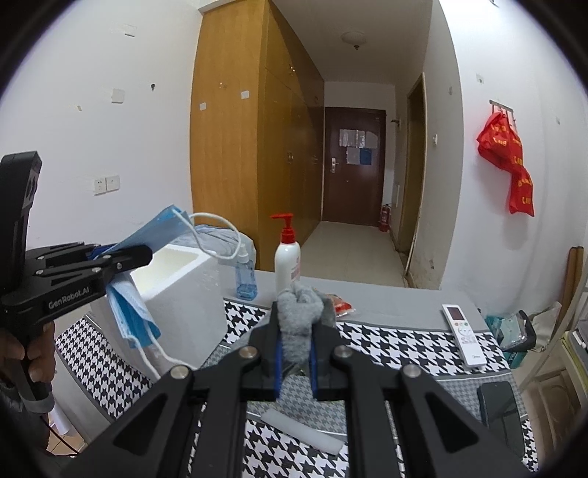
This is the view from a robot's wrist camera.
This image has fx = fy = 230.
**How far are the point at <269, 225> and the point at <243, 203> from each other, in meters?**
Around 0.32 m.

**What depth does the camera see the point at <429, 267> at, in meters?**
Depth: 1.46 m.

**How far from the camera would you say the point at <243, 203> is, in meters?**
It's 1.52 m away.

**Compute the depth of the point at <291, 295> in camera coordinates. (Unit: meters)**
Around 0.12 m.

